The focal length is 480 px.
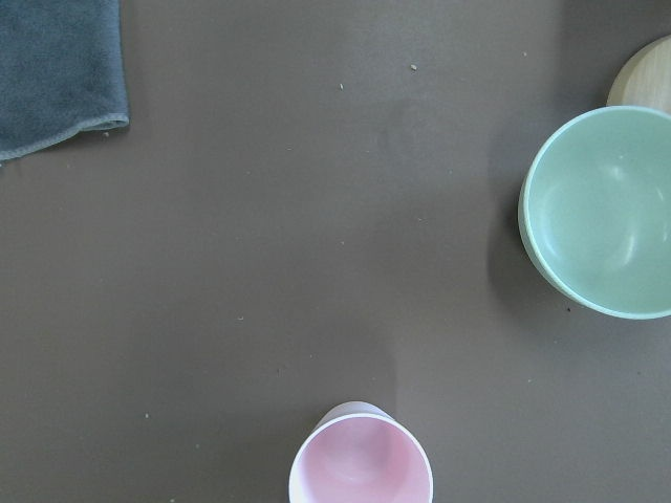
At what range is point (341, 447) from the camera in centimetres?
33.7

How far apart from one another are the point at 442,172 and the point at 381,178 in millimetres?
46

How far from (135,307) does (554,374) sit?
304 millimetres

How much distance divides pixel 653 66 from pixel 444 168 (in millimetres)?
172

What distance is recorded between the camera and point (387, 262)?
13.92 inches

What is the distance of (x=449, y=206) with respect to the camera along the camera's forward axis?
35.8 centimetres

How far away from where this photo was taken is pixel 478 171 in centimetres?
36.0

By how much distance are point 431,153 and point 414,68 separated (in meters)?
0.067

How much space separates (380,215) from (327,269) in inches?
2.20

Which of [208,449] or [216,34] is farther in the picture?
[216,34]

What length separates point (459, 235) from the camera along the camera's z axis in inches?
13.99

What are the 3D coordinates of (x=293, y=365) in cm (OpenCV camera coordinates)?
(-3.1, 8.2, 34.6)

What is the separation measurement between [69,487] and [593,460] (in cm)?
36.7

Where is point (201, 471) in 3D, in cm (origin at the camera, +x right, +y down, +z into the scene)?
(-9.4, 15.5, 33.9)

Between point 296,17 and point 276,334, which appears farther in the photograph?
point 296,17

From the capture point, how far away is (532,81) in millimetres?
367

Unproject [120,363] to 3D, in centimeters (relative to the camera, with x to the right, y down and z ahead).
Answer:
(-15.5, 8.1, 34.7)

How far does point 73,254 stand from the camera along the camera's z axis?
35.6 cm

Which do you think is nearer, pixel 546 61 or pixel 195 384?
pixel 195 384

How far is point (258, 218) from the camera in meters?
0.358

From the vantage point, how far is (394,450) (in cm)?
32.9
